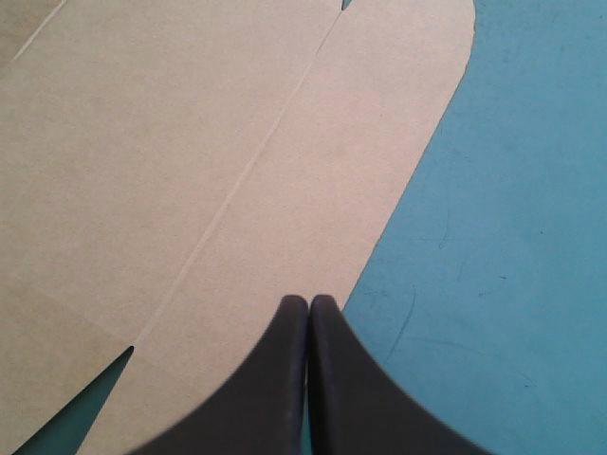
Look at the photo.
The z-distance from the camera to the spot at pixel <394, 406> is 7.3cm.
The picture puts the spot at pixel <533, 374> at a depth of 28.0cm.
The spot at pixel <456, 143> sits 32.3cm from the camera.
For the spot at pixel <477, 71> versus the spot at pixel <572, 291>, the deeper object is the spot at pixel <477, 71>.
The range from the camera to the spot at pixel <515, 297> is 29.3cm.
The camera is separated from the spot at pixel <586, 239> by 30.3cm.
